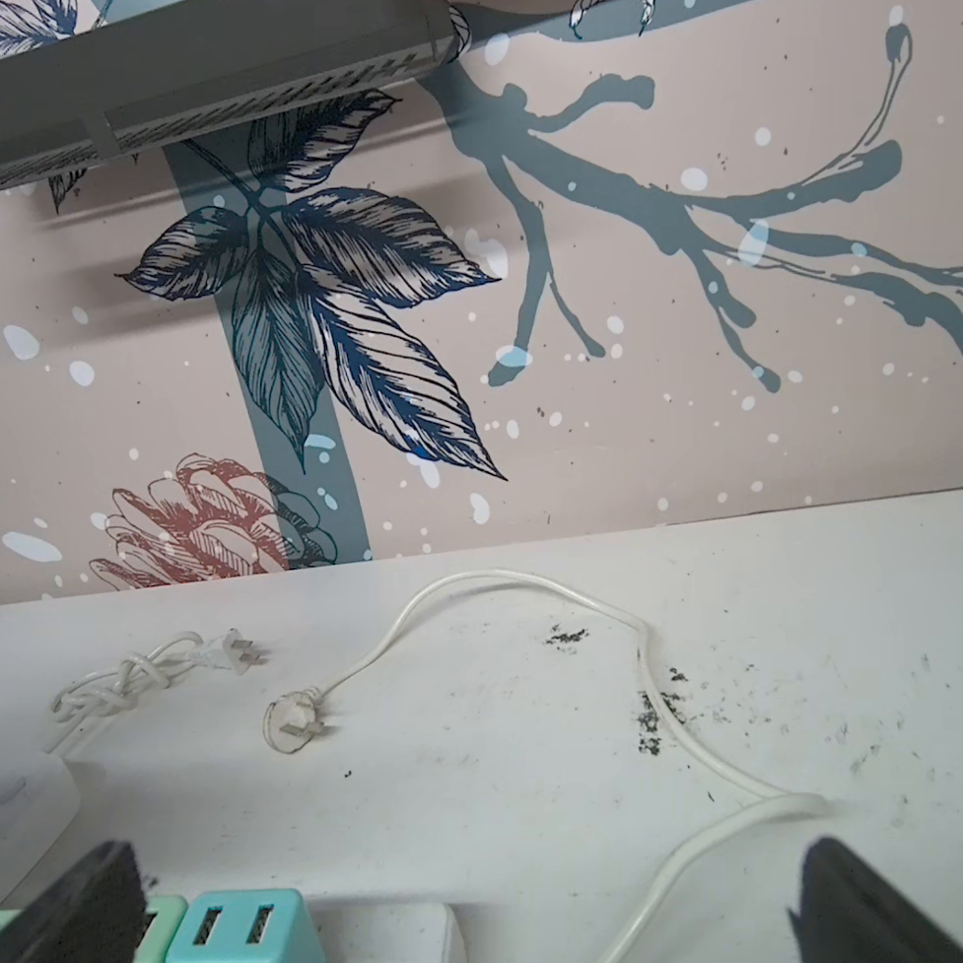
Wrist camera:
Which direction and how far sideways to align the fingertips with the white power strip @ (396, 947)?

2.5 cm to the left

Which direction and how far sideways to align the fingertips with the teal plug @ (245, 959)?

6.7 cm to the left

Along the approach direction, how far must the gripper still advance to reach the teal plug @ (245, 959)?

6.1 cm

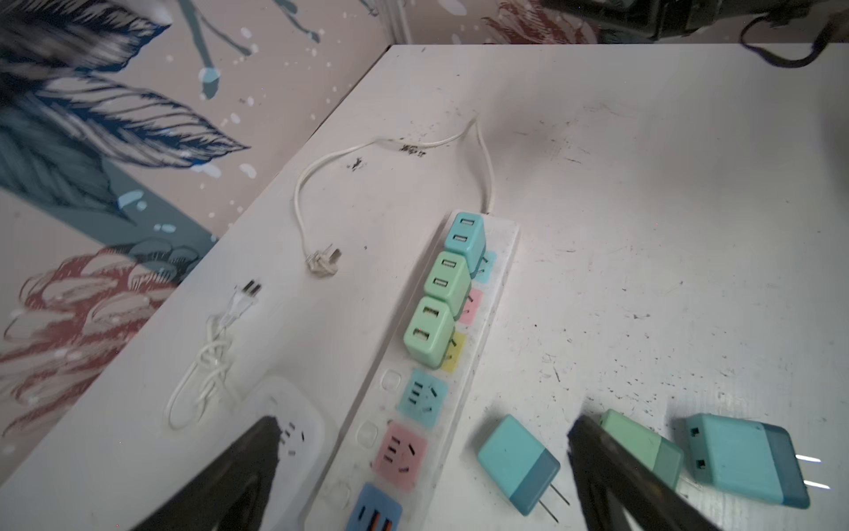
Which direction and how far sideways to align the fingertips with the teal plug @ (741, 452)?

19.9 cm to the right

Which direction and how far sideways to align the fingertips with the power strip @ (390, 437)?

2.3 cm to the left

Along the approach direction, how far must the gripper still advance to reach the power strip @ (390, 437)?

9.0 cm

